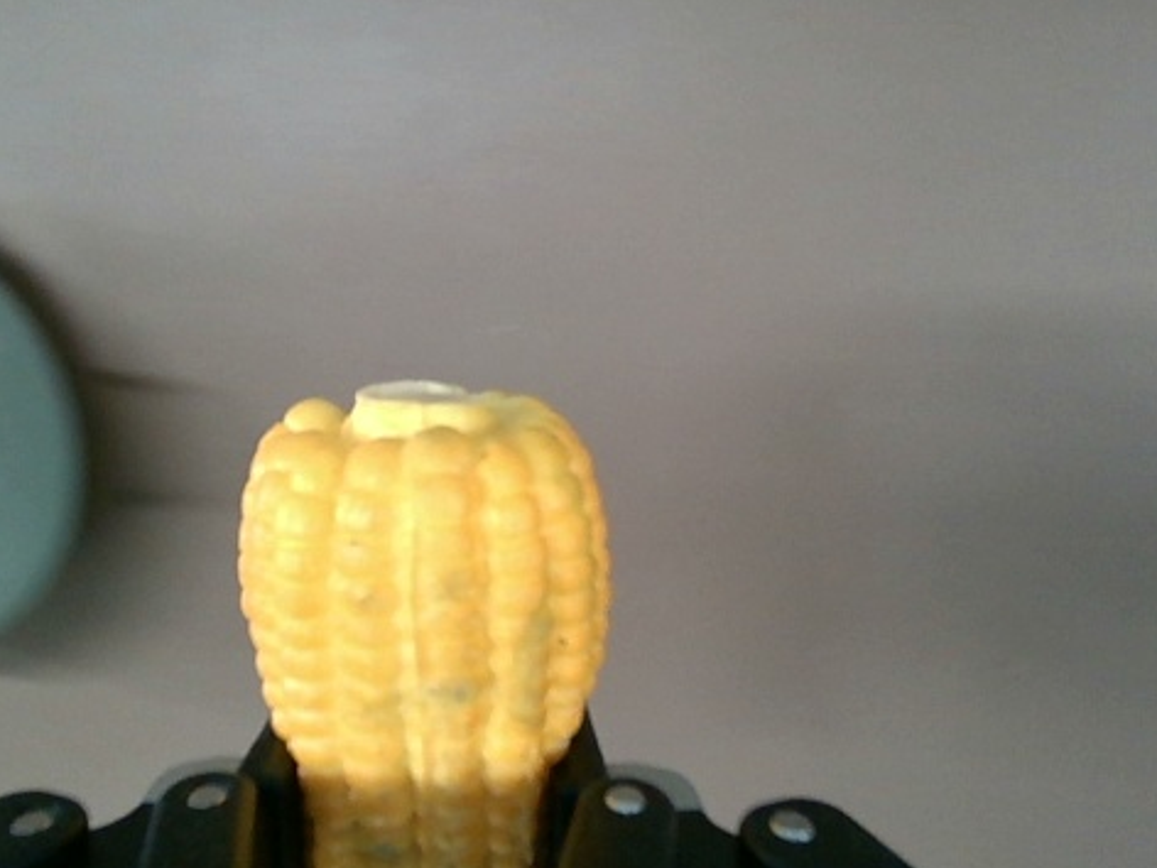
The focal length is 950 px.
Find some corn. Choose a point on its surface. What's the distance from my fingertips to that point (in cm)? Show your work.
Where the fingertips would meet: at (444, 724), depth ≈ 16.4 cm
Corn: at (420, 533), depth ≈ 11.1 cm
Forward = object depth − fingertip depth = 11.1 − 16.4 = -5.3 cm
Right of the fingertips ≈ 0.1 cm
Down from the fingertips ≈ -4.2 cm
Total distance = √(forward² + right² + down²) = √((-5.3)² + 0.1² + (-4.2)²) = 6.8 cm
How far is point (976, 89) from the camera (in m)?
0.389
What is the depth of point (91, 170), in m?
0.490
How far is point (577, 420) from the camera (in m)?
0.458
